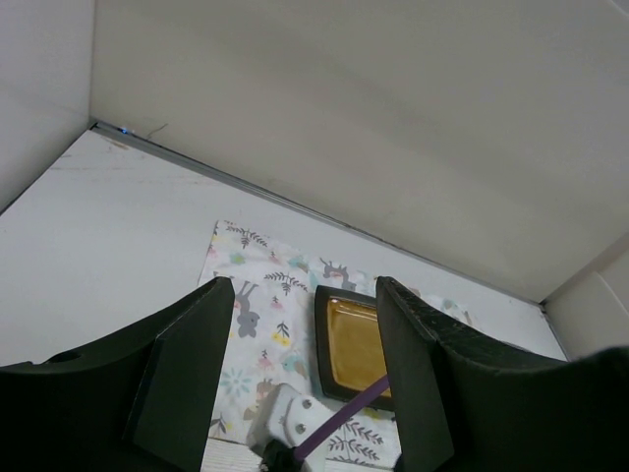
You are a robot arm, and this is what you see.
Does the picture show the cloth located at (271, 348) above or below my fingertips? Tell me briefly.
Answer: In the picture, the cloth located at (271, 348) is below the fingertips.
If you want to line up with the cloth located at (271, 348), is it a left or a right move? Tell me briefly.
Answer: Going by the photo, left.
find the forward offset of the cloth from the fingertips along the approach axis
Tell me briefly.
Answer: About 0.137 m along the axis.
